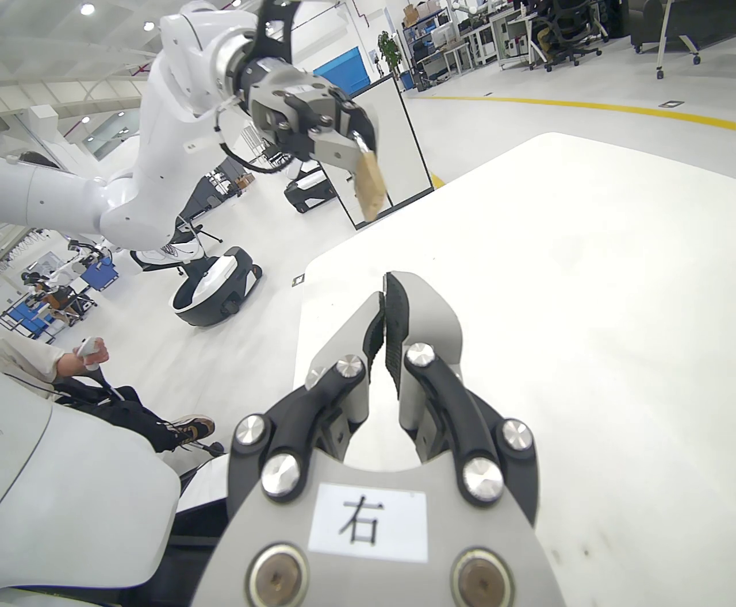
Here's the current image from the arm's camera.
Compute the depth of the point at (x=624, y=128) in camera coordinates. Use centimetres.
Estimated at 184 cm.
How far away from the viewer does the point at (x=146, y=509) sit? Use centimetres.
32 cm.
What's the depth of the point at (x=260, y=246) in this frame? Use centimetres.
I'd say 318 cm.
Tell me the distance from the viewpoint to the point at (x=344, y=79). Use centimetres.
Around 193 cm.
